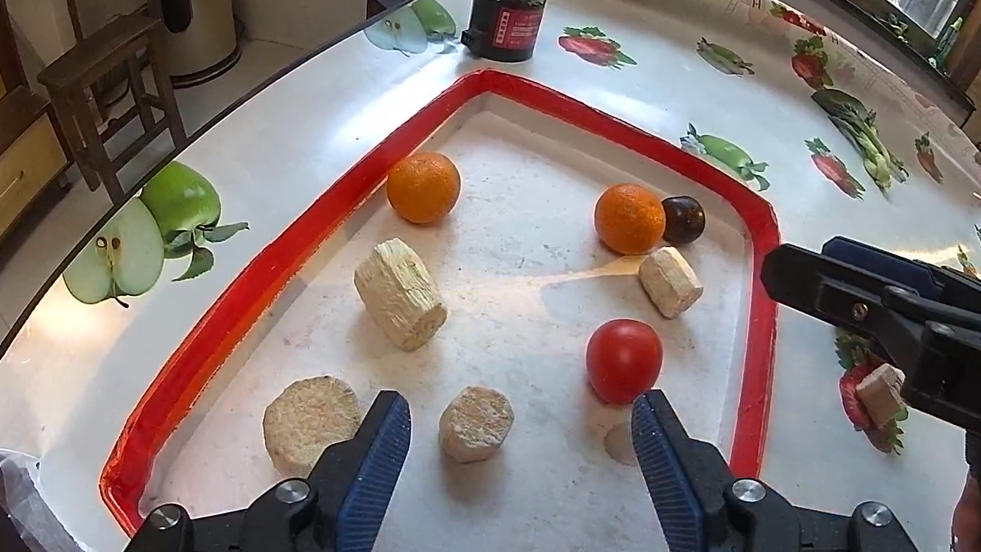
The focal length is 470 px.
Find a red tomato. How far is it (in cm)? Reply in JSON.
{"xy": [624, 355], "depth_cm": 17.3}
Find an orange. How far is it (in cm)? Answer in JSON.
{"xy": [423, 184], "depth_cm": 20.7}
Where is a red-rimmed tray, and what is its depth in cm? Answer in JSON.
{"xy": [176, 388], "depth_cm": 13.0}
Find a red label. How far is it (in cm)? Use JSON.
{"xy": [515, 32], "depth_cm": 32.5}
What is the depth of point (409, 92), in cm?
29.2
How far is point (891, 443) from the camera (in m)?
0.203
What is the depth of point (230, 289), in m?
0.148
